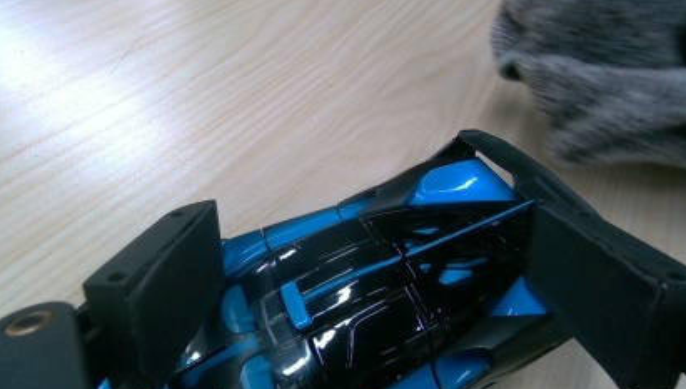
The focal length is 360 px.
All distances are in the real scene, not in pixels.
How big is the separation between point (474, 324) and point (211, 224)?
0.070 metres

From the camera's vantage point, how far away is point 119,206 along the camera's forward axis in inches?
5.62

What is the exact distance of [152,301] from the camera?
0.207 ft

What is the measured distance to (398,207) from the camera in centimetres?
11.0

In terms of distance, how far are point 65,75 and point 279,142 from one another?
0.131 meters

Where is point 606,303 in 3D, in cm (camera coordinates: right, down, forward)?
(4.8, 2.0, 6.5)

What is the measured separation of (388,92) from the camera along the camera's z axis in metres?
0.198

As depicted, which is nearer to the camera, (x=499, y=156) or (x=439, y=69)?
(x=499, y=156)

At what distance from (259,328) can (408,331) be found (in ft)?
0.114

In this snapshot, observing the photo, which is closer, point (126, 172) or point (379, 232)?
point (379, 232)

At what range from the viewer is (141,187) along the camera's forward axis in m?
0.149

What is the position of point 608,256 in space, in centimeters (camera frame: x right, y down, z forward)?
(4.8, 1.1, 6.5)

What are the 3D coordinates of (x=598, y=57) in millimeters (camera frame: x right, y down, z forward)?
(93, -50, 133)

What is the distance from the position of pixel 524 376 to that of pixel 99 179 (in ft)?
0.574

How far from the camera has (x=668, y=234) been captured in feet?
0.482

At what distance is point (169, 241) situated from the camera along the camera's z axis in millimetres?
71

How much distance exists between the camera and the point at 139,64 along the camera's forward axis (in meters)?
0.205

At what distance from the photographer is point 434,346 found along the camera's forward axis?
8.7cm

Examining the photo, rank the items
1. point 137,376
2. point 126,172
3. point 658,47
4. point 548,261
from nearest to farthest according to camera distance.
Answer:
point 137,376 < point 548,261 < point 658,47 < point 126,172

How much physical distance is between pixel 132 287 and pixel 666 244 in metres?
0.184

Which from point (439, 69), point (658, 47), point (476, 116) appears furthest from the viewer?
point (439, 69)

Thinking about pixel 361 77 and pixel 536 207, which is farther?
pixel 361 77

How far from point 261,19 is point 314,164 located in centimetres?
14.1
